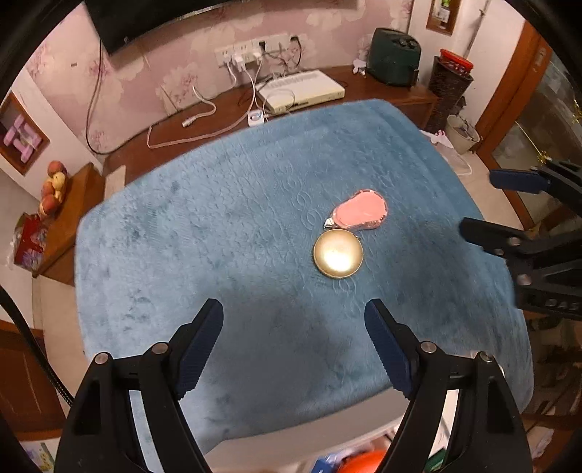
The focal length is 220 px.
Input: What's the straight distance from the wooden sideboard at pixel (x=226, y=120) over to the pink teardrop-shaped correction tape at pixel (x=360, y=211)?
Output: 75.9 centimeters
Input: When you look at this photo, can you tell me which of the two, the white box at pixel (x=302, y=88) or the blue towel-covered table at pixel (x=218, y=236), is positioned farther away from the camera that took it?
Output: the white box
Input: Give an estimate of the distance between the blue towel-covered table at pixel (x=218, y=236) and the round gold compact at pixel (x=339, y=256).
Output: 14.3 centimeters
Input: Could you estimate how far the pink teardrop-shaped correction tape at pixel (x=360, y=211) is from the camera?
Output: 24.4 centimeters
